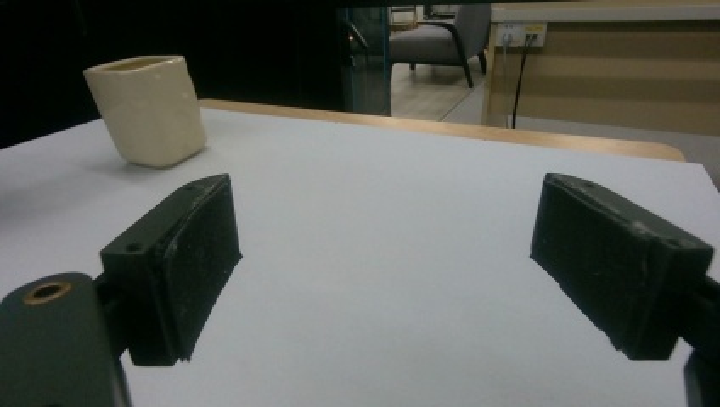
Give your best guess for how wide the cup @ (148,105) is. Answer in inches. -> about 4.0 inches
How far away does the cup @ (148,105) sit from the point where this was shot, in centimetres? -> about 37.8 centimetres
